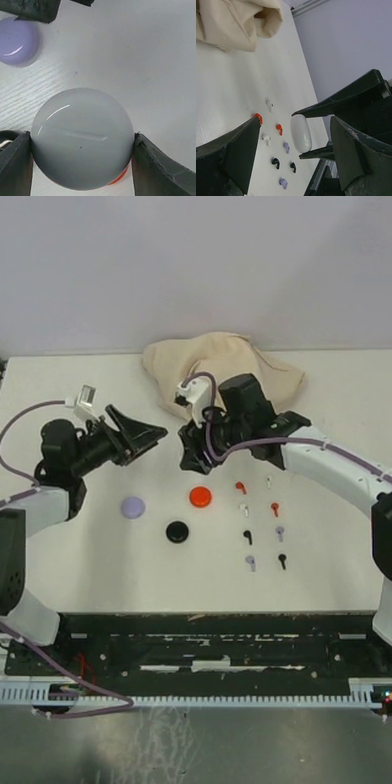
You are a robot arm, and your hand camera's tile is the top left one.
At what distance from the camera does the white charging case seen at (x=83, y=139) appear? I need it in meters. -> approx. 0.129 meters
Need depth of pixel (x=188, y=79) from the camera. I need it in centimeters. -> approx. 29.0 centimeters
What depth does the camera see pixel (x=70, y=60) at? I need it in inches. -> approx. 12.0 inches
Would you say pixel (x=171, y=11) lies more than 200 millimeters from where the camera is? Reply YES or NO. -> YES
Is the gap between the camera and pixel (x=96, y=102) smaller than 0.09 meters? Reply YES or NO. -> NO
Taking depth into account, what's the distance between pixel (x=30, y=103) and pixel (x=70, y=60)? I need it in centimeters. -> approx. 6.1 centimeters
